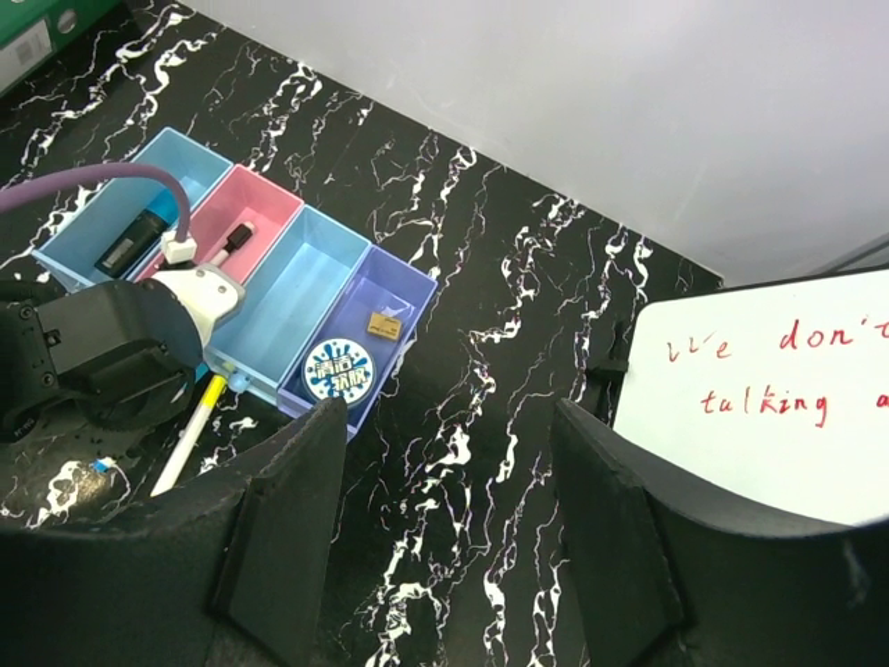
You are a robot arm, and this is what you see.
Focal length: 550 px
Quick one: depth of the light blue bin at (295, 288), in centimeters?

55.9 cm

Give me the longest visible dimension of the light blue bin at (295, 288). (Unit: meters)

0.181 m

